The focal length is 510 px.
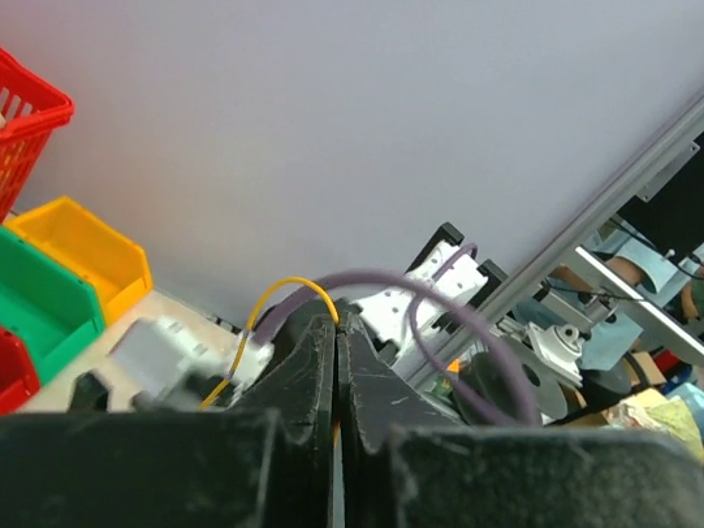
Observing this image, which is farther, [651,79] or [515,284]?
[515,284]

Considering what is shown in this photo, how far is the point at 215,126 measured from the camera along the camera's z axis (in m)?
0.734

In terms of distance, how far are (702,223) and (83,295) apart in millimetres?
933

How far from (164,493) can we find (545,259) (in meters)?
0.819

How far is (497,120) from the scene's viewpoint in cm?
70.3

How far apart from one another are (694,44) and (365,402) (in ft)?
2.510

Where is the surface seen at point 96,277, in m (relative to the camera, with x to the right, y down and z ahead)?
(-0.390, 0.021, 0.760)

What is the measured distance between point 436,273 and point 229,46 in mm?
426

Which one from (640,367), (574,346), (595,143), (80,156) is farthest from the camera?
(640,367)

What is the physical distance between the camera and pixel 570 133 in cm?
70.7

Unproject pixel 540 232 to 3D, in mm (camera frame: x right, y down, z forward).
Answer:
(288, -49, 785)

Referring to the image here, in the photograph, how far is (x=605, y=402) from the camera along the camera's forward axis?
5.394 ft

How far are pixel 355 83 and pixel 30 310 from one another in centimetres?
52.8

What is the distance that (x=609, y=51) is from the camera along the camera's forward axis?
25.68 inches

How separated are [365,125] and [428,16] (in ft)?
0.529

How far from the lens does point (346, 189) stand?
2.523 ft

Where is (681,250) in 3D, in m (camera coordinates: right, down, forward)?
(0.545, -0.023, 0.854)

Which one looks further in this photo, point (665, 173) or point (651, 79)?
point (665, 173)

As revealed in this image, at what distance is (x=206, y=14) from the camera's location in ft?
2.163

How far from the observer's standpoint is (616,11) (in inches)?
24.73

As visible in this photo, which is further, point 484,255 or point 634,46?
point 484,255

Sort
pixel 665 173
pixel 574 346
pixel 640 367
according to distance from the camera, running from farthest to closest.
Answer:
pixel 640 367 > pixel 574 346 > pixel 665 173

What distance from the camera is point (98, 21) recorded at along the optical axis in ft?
2.206
